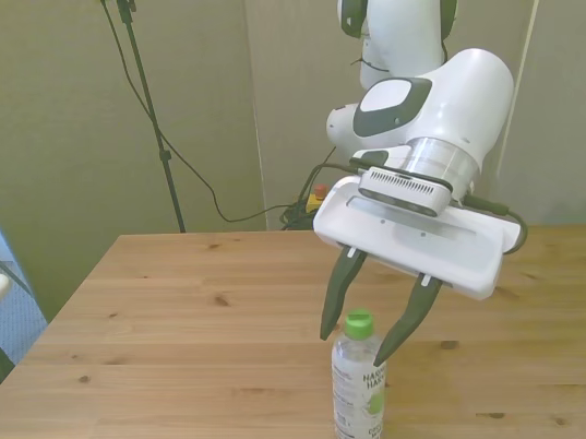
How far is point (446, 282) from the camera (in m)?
0.426
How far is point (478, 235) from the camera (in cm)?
40.2
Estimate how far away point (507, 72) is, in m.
0.447
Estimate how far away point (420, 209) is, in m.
0.435
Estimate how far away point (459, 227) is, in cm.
41.4
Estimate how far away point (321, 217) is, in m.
0.477
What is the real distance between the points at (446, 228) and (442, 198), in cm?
3.4
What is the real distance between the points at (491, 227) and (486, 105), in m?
0.130
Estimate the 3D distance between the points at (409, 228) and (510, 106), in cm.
17.5
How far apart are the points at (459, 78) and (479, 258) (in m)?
0.194
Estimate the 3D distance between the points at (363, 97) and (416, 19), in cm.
18.2
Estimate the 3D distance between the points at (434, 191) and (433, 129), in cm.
6.6
